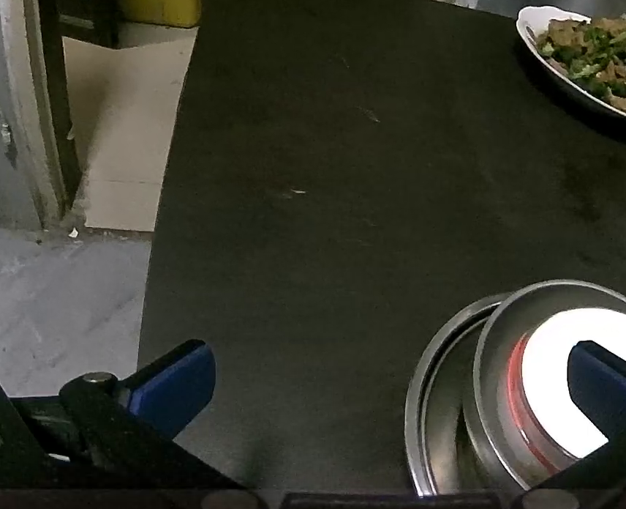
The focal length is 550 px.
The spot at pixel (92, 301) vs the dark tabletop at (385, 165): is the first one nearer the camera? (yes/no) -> no
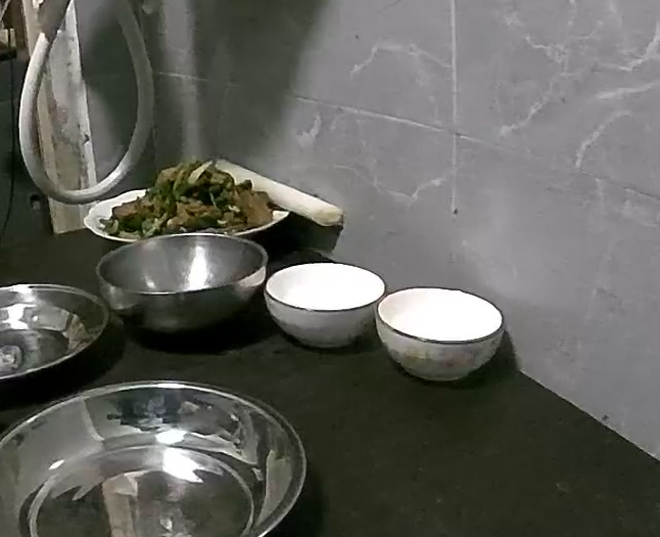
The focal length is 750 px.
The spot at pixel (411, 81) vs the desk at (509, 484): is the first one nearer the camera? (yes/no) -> no
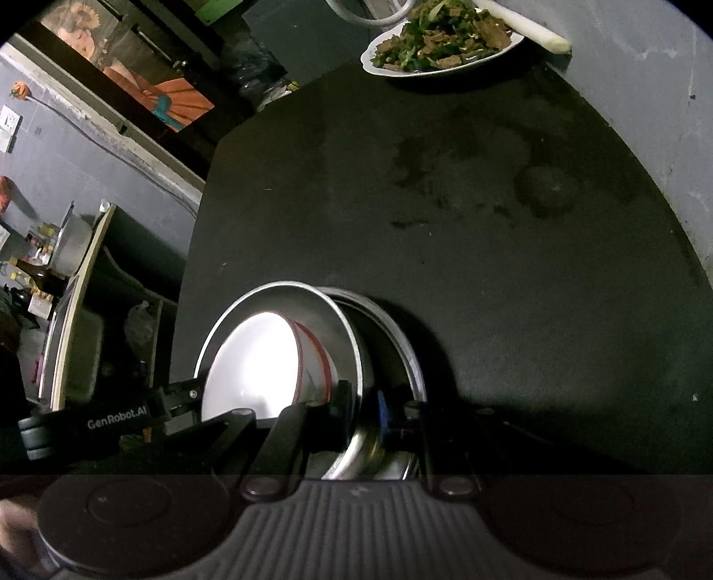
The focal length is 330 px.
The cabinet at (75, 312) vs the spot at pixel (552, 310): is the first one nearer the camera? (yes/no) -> no
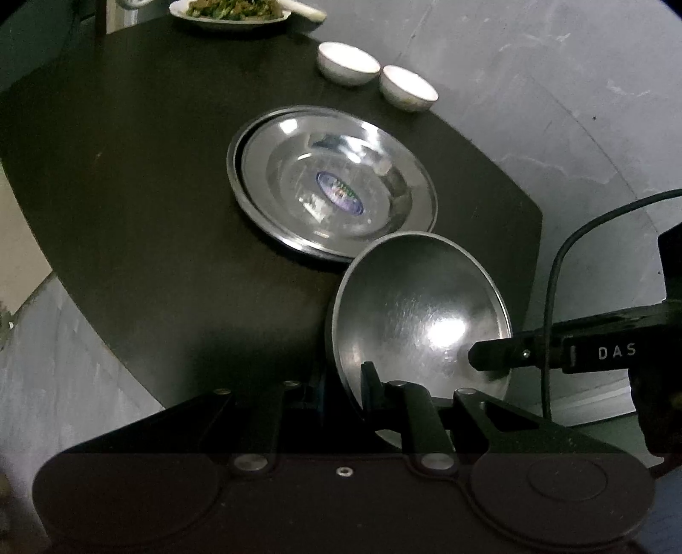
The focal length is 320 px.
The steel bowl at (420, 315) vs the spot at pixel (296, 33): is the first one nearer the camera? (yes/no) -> yes
